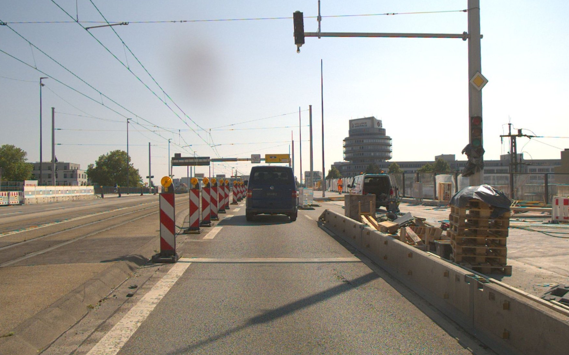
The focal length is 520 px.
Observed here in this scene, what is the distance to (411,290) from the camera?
714cm

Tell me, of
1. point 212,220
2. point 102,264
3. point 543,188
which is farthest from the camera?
point 543,188

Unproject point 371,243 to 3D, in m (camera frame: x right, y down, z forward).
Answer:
(1.74, 1.27, 10.47)

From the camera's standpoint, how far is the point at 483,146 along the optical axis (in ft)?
46.7

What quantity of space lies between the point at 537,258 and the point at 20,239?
11.6m

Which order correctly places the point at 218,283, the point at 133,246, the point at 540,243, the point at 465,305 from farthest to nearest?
the point at 540,243 > the point at 133,246 > the point at 218,283 > the point at 465,305

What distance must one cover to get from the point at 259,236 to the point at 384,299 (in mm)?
7342

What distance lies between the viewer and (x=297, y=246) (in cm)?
1196

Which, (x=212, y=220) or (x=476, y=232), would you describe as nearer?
(x=476, y=232)

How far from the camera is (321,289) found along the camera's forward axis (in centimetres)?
733

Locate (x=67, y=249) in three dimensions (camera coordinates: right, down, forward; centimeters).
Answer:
(-437, 138, 1058)

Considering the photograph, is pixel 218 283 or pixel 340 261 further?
pixel 340 261

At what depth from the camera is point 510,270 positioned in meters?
8.41

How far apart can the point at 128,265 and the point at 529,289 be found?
6.21 metres

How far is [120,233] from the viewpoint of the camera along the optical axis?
1338 centimetres

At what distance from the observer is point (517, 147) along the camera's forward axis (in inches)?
1745

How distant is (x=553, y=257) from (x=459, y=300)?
5784 mm

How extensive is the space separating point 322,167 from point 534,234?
3369cm

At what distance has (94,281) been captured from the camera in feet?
22.9

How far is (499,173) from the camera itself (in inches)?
1242

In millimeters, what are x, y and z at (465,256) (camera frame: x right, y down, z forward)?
(3023, 1264, 8716)

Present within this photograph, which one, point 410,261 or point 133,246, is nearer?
point 410,261

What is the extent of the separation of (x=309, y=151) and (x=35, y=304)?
53.7 meters
